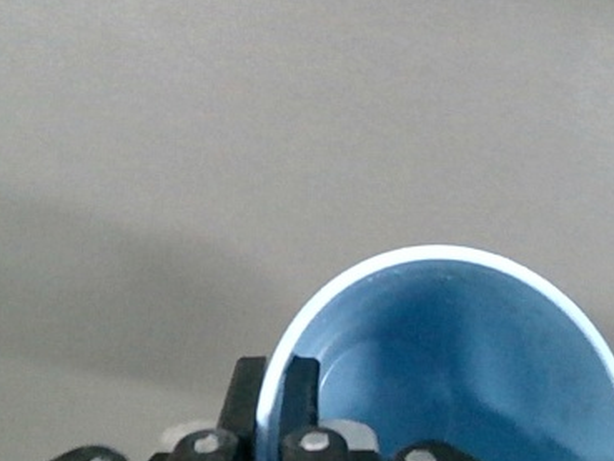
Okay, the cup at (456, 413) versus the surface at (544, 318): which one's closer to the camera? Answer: The surface at (544, 318).
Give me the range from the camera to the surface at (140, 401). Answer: 0.363m.
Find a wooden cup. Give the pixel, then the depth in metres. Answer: I can't answer that: there isn't a wooden cup in the photo.
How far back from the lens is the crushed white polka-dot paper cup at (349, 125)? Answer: No crushed white polka-dot paper cup in view, so I can't say.
